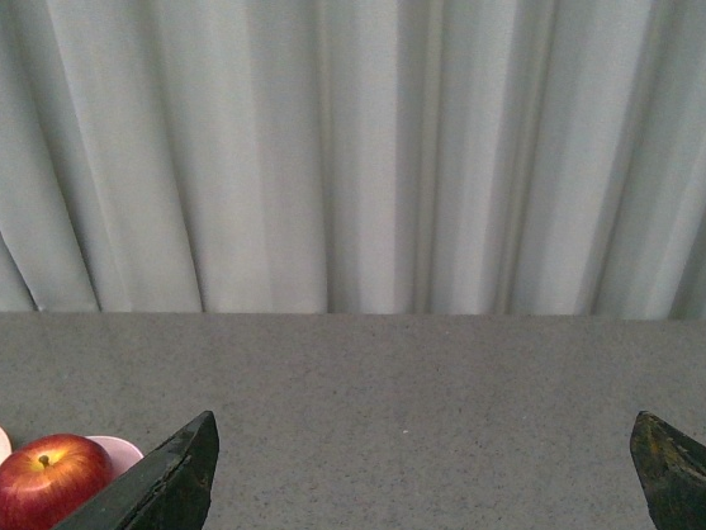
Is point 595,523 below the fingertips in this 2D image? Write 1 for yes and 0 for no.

1

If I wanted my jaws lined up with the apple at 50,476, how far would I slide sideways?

23.5 cm to the left

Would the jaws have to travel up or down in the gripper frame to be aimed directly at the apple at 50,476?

down

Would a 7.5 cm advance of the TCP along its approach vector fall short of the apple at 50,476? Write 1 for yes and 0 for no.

1

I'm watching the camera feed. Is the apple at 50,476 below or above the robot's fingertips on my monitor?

below

